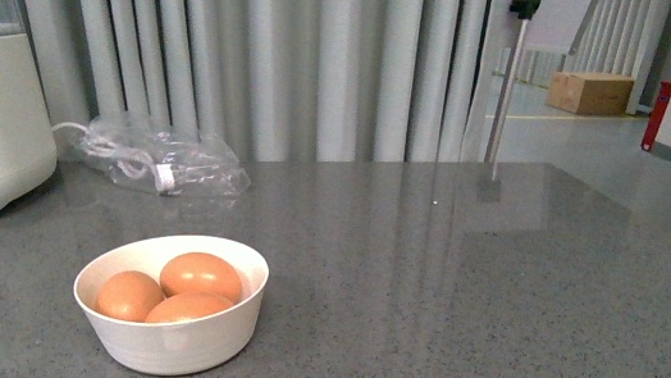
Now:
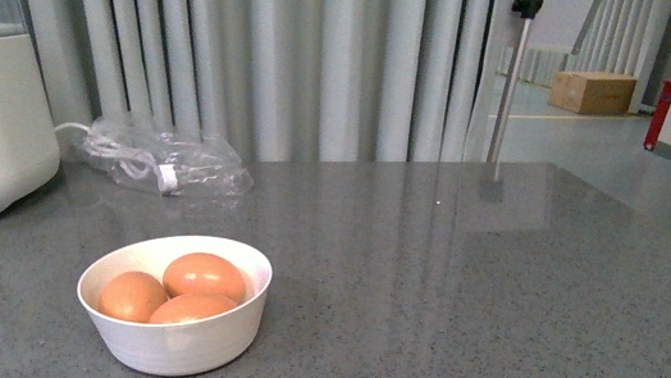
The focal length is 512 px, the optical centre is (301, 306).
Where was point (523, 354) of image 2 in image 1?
[519, 353]
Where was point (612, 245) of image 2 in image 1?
[608, 245]
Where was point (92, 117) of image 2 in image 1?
[90, 117]
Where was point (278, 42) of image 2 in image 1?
[275, 43]
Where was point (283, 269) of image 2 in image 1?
[280, 269]
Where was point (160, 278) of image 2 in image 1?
[157, 278]
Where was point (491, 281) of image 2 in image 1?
[487, 280]
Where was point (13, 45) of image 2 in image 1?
[10, 44]
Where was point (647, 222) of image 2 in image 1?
[643, 222]
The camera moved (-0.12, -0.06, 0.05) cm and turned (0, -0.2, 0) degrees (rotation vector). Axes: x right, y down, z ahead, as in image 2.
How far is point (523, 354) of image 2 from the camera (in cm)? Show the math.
Same point in image 1: (519, 353)
Lens distortion: small
Corrected for the turn = (519, 353) rotated by (0, 0.2, 0) degrees = (521, 353)
Disparity in x = 521 - 523 = -2 px, too small to triangulate
Depth ~ 33.6 cm
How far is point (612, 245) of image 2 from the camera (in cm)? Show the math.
Same point in image 1: (608, 245)
Lens distortion: small
Corrected for the turn = (608, 245) rotated by (0, 0.2, 0) degrees = (610, 245)
Disparity in x = 610 - 612 = -2 px, too small to triangulate
Depth ~ 48.9 cm
